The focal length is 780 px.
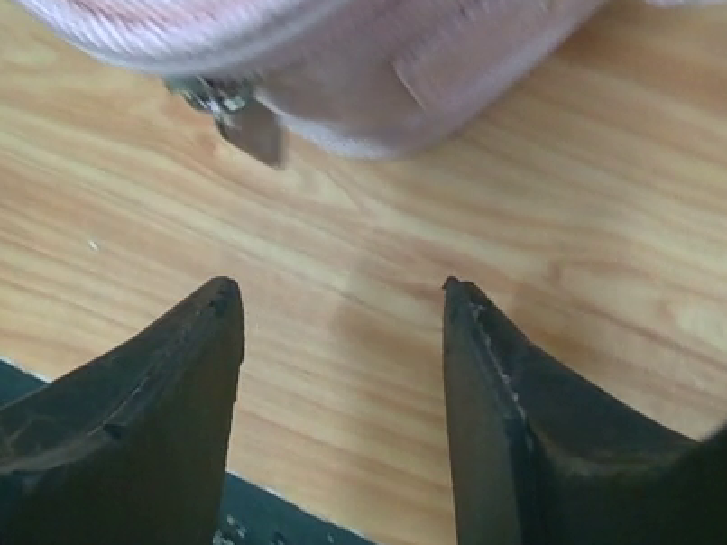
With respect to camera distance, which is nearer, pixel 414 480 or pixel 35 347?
pixel 414 480

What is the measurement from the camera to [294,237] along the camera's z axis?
192 millimetres

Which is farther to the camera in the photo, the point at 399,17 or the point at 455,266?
the point at 455,266

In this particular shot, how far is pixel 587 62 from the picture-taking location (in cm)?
17.6

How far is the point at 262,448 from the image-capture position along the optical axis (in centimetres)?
19.3

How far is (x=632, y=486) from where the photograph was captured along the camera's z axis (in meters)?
0.044

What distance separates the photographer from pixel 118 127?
0.204 meters

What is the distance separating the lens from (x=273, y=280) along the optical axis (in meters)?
0.193

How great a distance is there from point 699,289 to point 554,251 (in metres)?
0.032

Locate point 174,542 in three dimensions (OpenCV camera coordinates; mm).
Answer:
(-24, 34, 100)

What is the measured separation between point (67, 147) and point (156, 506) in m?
0.142

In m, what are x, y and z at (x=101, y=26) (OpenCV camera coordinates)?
(-0.033, -0.031, 0.095)

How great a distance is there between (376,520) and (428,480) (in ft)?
0.052

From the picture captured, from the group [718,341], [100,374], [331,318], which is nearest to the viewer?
[100,374]

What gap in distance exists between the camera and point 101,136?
20.5 centimetres

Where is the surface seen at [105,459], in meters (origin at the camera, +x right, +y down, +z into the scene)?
(-0.024, 0.018, 0.075)

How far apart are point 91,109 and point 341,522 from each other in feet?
0.409

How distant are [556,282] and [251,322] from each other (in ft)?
0.244

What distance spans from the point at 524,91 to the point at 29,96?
13.4 centimetres

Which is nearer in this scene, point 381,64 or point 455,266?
point 381,64

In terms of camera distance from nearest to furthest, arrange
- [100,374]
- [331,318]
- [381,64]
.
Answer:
1. [100,374]
2. [381,64]
3. [331,318]

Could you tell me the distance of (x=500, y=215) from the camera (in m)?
0.180

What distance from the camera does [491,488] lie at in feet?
0.252
